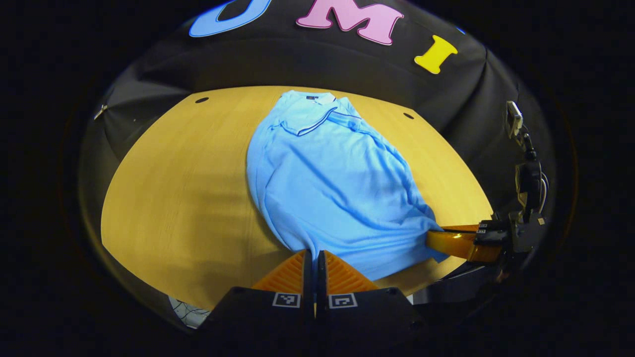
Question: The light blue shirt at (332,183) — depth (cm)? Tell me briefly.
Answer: I'd say 23.8 centimeters.

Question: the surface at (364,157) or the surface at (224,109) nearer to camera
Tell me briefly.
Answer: Going with the surface at (364,157).

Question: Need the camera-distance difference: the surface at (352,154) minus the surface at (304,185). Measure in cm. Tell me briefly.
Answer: Roughly 6.1 centimeters farther from the camera.

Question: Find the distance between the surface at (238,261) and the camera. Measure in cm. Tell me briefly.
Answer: It's roughly 14.4 centimeters from the lens.

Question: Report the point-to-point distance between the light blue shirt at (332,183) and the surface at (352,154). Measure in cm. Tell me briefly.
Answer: Around 9.1 centimeters, point to point.

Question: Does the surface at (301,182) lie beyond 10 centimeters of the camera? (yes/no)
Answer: yes

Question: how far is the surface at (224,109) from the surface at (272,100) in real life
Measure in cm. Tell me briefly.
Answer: I get 14.7 centimeters.

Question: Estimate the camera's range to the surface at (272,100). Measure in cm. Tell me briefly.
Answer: Roughly 41.1 centimeters.

